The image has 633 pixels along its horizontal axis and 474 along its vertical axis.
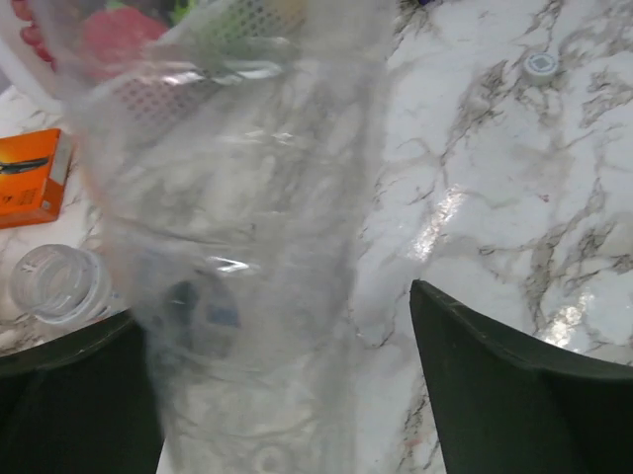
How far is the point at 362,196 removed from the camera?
0.348 metres

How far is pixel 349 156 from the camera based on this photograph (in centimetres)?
36.4

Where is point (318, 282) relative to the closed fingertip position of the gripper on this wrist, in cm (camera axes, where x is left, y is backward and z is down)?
(-0.6, -17.2, 1.5)

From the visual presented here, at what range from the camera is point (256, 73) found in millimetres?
401

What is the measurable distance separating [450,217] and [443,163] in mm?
54

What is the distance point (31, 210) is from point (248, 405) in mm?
289

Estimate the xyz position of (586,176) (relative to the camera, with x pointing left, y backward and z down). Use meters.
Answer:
(-0.224, -0.321, -0.055)

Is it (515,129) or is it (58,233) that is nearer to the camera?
(515,129)

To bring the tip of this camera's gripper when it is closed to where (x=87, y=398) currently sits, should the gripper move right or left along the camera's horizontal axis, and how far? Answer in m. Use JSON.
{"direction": "left", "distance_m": 0.043}

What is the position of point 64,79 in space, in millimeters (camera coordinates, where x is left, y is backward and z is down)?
(256, -385, -163)

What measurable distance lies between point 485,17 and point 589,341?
33.4cm

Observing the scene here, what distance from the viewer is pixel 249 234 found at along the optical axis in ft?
1.130

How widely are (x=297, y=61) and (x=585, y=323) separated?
0.357m

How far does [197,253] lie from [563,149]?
0.334 metres

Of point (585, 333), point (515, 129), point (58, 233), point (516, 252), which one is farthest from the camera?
point (58, 233)

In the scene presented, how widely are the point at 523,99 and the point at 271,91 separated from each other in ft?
0.803

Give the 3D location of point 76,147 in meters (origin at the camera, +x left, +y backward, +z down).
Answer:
(0.271, -0.428, -0.105)

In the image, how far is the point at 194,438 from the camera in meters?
0.288

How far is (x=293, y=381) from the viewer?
11.64 inches

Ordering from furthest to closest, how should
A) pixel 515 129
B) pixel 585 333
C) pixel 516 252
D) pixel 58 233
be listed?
pixel 58 233 → pixel 515 129 → pixel 516 252 → pixel 585 333

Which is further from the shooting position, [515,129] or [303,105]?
[303,105]

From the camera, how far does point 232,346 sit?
308mm

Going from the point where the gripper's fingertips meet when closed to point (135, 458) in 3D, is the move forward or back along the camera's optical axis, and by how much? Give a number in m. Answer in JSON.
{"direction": "back", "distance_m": 0.048}

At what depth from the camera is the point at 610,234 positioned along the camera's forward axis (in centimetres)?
30.1

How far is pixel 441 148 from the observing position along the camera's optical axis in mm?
353

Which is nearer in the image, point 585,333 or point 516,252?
point 585,333

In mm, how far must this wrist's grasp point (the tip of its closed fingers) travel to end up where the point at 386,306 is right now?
173
